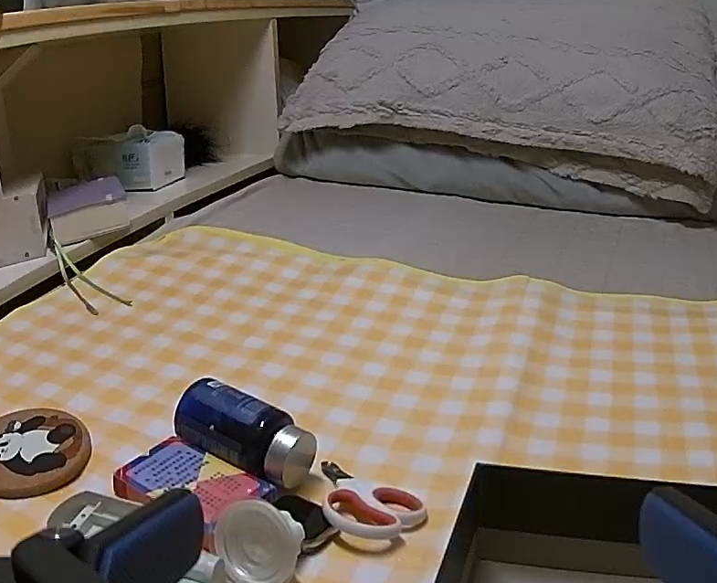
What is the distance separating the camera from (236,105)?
121.7cm

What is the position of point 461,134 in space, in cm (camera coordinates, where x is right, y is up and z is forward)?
(15.7, 24.5, 103.2)

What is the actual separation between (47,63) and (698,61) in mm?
1019

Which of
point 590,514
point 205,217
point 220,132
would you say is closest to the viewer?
point 590,514

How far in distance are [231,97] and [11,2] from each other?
60.7cm

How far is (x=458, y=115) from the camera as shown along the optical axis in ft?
3.356

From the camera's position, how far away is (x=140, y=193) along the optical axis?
101.3cm

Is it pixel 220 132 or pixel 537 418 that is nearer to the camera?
pixel 537 418

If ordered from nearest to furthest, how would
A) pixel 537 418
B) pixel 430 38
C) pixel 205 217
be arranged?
pixel 537 418 < pixel 205 217 < pixel 430 38

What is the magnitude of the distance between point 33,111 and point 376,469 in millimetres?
824

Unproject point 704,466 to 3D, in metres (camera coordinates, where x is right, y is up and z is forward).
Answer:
(0.246, -0.124, 0.429)

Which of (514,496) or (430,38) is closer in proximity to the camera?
(514,496)

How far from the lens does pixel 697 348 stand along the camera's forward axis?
1.934ft

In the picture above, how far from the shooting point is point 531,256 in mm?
848

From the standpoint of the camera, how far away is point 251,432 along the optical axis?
1.412 feet

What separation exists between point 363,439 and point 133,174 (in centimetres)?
68.2

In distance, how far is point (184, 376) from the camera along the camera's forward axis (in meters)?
0.570

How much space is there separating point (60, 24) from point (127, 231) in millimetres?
289

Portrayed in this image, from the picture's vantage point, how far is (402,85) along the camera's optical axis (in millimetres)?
1044

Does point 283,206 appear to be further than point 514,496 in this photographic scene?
Yes

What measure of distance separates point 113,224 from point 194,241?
10.7cm

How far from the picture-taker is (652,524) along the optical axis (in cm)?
11.5

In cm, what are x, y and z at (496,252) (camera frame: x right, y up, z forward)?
(17.8, 5.1, 86.9)
